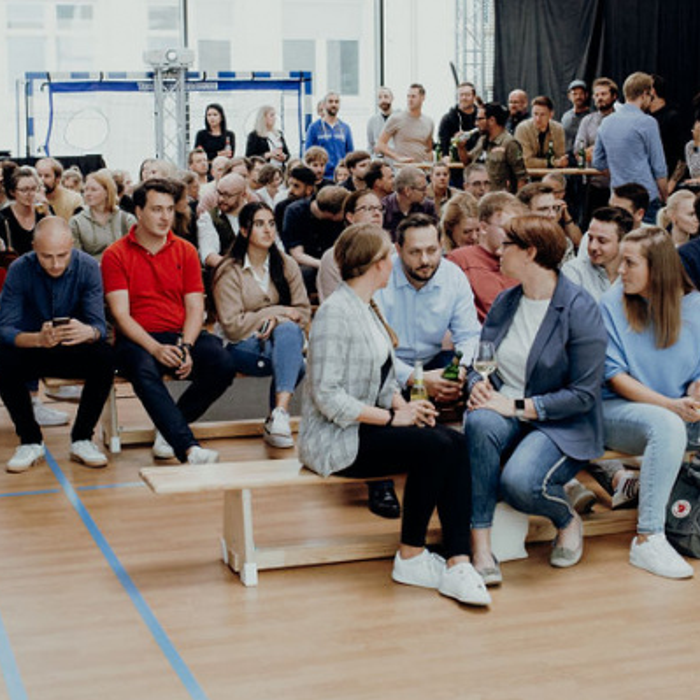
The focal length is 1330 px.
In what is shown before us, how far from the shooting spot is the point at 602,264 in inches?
218

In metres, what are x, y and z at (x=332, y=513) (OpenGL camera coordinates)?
(-0.07, -0.63, -5.23)

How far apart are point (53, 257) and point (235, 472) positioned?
1789 millimetres

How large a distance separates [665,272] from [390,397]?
106 cm

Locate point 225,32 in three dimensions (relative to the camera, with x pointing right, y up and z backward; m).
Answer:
(-1.48, 3.76, -15.66)

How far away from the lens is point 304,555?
15.1 feet

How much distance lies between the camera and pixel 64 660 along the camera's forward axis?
378cm

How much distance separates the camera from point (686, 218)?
21.0 ft

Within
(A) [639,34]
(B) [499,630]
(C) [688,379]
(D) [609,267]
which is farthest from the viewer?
(A) [639,34]

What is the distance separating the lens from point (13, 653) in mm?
3832

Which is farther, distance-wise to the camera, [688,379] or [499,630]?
[688,379]

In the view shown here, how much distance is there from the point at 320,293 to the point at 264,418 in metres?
0.79

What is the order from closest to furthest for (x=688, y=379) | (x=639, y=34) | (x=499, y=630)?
(x=499, y=630) → (x=688, y=379) → (x=639, y=34)

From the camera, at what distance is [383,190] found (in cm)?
764

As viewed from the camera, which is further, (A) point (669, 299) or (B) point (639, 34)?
(B) point (639, 34)

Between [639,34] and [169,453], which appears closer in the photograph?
[169,453]

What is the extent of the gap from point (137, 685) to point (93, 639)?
381mm

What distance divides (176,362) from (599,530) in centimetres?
199

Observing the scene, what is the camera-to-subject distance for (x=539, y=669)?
3.71 metres

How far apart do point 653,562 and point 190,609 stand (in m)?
1.54

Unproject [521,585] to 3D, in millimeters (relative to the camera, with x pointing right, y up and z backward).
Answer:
(562, -768, -4415)

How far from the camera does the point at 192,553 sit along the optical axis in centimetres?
475

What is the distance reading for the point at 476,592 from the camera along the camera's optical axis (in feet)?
13.8
